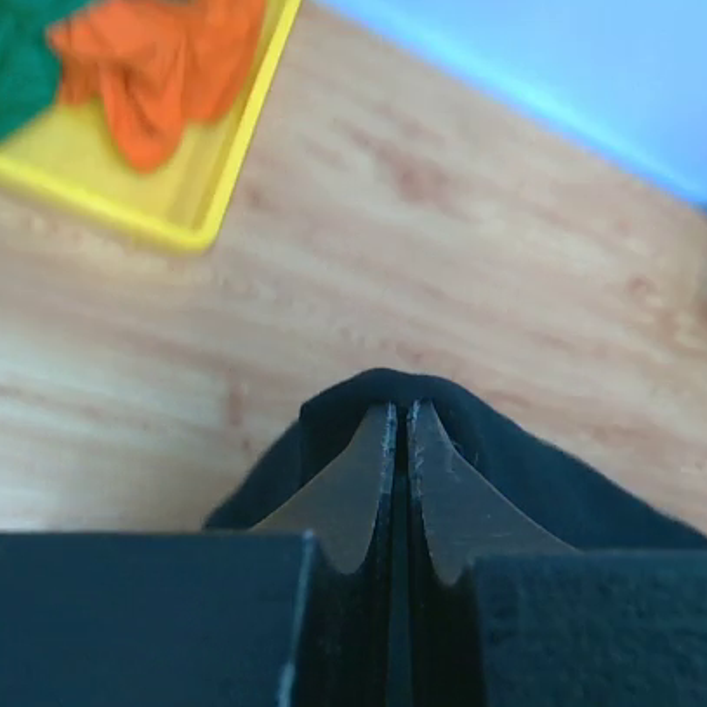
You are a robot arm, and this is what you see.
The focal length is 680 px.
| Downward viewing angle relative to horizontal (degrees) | 62° |
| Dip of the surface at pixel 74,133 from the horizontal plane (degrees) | 1° |
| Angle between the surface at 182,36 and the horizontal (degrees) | 41° |
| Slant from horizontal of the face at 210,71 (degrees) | 11° |
